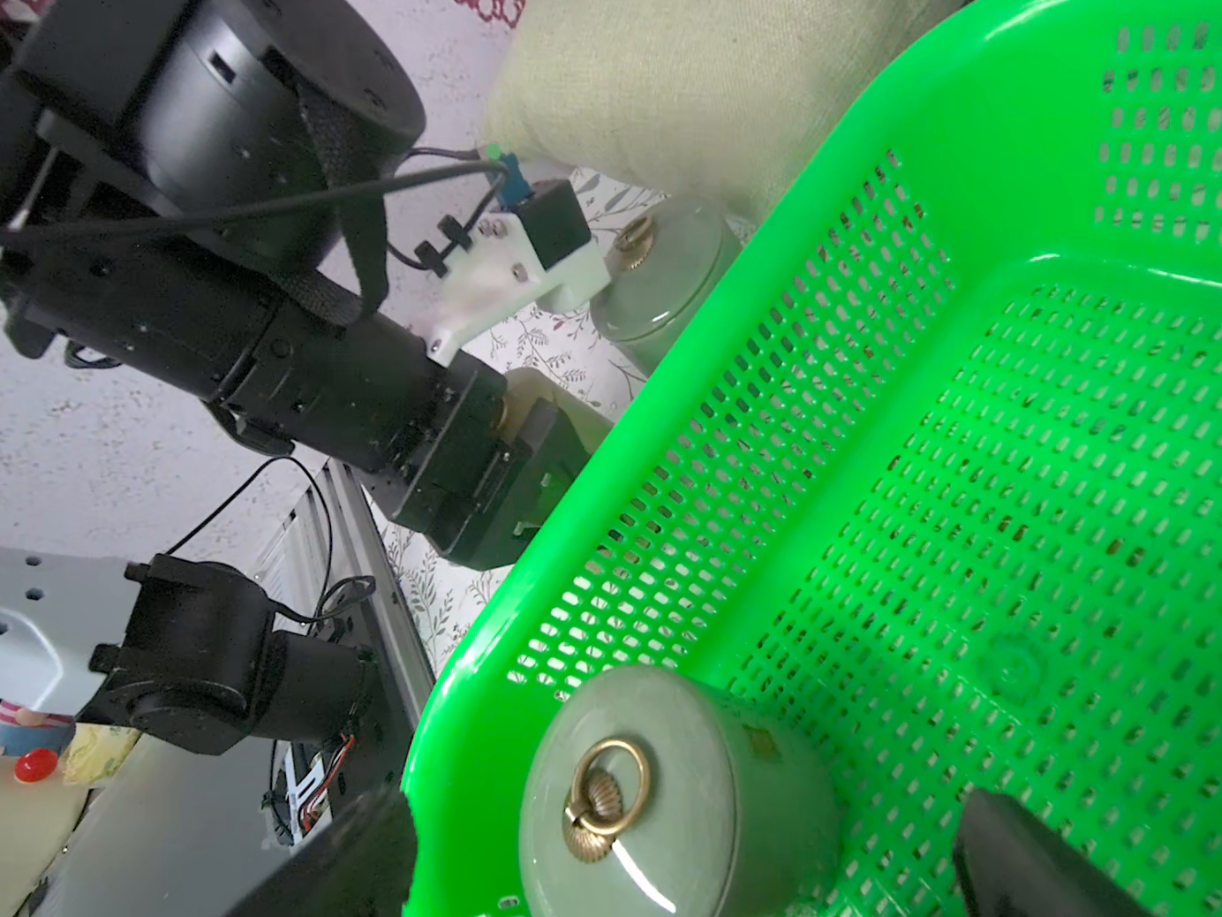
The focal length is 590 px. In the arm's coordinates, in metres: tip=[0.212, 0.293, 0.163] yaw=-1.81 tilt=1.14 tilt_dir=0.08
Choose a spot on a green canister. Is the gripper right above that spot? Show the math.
Green canister: pixel (677, 807)
Where the gripper would land: (937, 871)
Gap right in the image ≈ -0.042 m
Gap up in the image ≈ 0.011 m
Image right, in the arm's axes = (cos(yaw), sin(yaw)) = (cos(-1.81), sin(-1.81)) = (-0.237, -0.972)
Image up, in the arm's axes = (-sin(yaw), cos(yaw)) = (0.972, -0.237)
Move = gap right × image right + gap up × image up = -0.042 × (-0.237, -0.972) + 0.011 × (0.972, -0.237) = (0.021, 0.038) m
Goal = tip + move = (0.212, 0.293) + (0.021, 0.038) = (0.233, 0.331) m
Length of the move = √(0.021² + 0.038²) = 0.043 m
Lined up (within 0.02 m)? 0.043 ≥ 0.02, so no
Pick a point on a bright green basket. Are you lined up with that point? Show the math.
Bright green basket: pixel (1066, 476)
Where the gripper would land: (937, 871)
Gap right in the image ≈ 0.074 m
Gap up in the image ≈ 0.120 m
Image right, in the arm's axes = (cos(yaw), sin(yaw)) = (cos(-1.81), sin(-1.81)) = (-0.237, -0.972)
Image up, in the arm's axes = (-sin(yaw), cos(yaw)) = (0.972, -0.237)
Move = gap right × image right + gap up × image up = 0.074 × (-0.237, -0.972) + 0.120 × (0.972, -0.237) = (0.099, -0.100) m
Goal = tip + move = (0.212, 0.293) + (0.099, -0.100) = (0.311, 0.193) m
Length of the move = √(0.099² + (-0.100)²) = 0.141 m
Lined up (within 0.02 m)? 0.141 ≥ 0.02, so no
